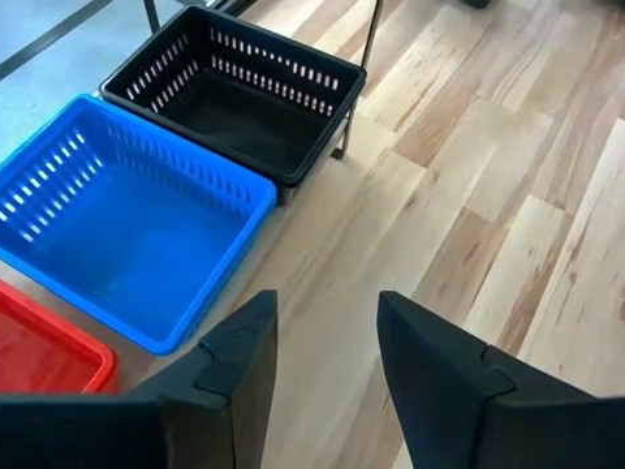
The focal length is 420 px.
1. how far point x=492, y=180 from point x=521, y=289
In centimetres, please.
The segment joining point x=492, y=180 and point x=521, y=289 has a length of 11 centimetres.
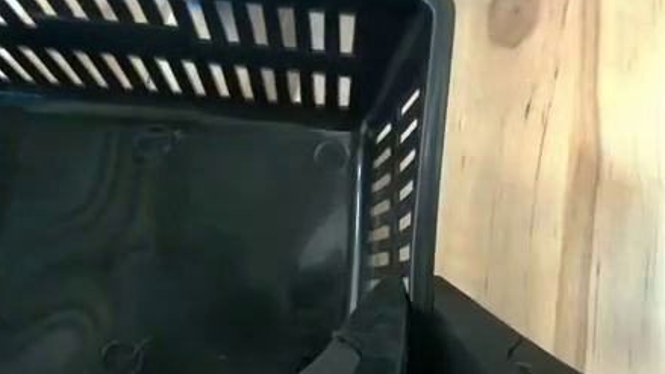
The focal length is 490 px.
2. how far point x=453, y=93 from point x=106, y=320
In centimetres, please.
The segment joining point x=453, y=93 and point x=106, y=320 has a length of 12 centimetres.
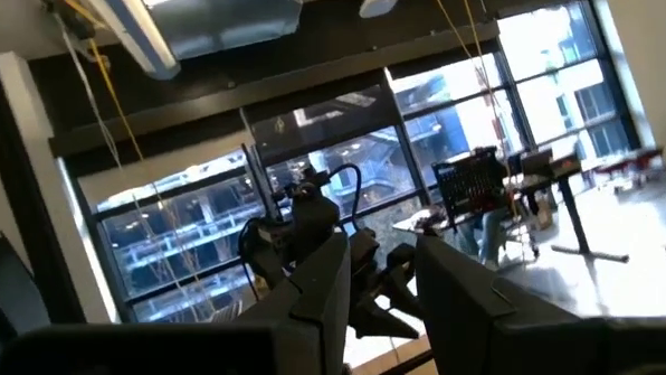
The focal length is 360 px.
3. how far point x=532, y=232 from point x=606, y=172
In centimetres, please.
The segment joining point x=532, y=232 and point x=606, y=172 has a length of 149 centimetres.
